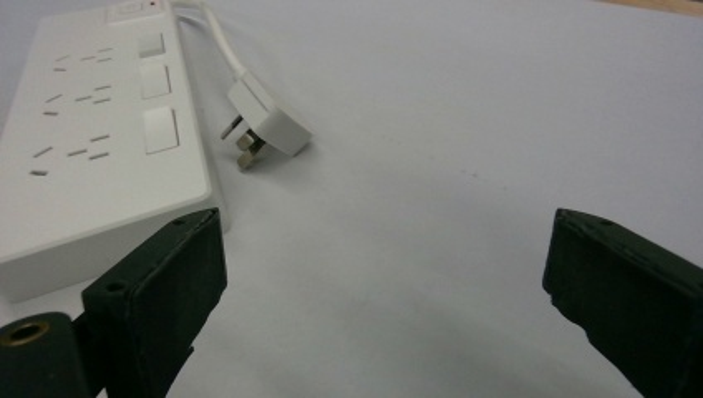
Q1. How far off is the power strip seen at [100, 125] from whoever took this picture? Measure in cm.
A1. 16.7 cm

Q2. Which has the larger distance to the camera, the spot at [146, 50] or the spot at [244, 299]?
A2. the spot at [146, 50]

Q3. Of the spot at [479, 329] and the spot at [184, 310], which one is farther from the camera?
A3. the spot at [479, 329]

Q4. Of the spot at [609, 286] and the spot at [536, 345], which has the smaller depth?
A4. the spot at [609, 286]

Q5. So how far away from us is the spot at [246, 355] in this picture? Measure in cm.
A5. 12.2 cm

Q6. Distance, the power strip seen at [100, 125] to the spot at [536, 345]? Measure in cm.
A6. 20.4 cm

